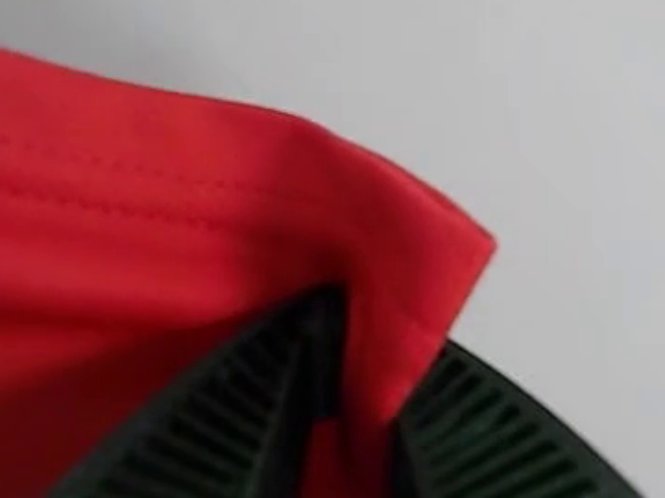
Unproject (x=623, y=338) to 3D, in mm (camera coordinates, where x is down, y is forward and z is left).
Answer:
(27, 242, -86)

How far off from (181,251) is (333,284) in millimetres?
27

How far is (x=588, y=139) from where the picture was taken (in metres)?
0.226

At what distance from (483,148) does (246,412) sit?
0.458 ft

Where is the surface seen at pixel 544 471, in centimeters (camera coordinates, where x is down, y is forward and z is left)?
(2.5, 9.4, -2.4)

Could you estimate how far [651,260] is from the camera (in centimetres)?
23.5

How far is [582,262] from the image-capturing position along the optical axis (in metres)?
0.236

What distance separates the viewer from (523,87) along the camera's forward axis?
0.223 m

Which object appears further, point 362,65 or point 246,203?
point 362,65

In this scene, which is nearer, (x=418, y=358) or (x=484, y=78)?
(x=418, y=358)

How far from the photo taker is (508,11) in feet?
0.712

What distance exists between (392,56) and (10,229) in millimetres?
114

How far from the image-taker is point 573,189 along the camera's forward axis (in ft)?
0.757

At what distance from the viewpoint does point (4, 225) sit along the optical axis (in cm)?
14.4

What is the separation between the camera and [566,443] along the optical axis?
0.319 ft

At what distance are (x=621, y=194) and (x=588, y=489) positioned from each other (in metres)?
0.155

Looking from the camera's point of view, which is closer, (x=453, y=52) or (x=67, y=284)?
(x=67, y=284)

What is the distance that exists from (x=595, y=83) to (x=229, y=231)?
125 millimetres

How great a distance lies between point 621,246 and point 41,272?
159 millimetres

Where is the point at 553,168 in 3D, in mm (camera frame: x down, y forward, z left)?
(-23, 230, -62)

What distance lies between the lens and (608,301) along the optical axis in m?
0.239
